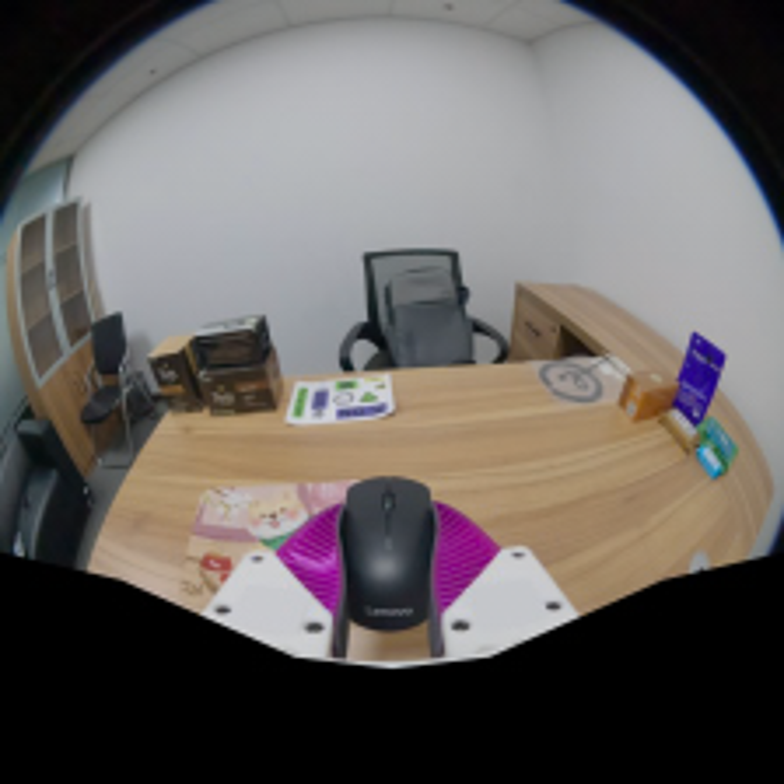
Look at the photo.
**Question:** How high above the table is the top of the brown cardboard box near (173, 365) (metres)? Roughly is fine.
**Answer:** 0.15

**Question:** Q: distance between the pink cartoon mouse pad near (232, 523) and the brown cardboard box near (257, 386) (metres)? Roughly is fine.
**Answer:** 0.26

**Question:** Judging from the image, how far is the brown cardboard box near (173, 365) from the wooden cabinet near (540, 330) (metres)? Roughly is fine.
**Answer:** 1.26

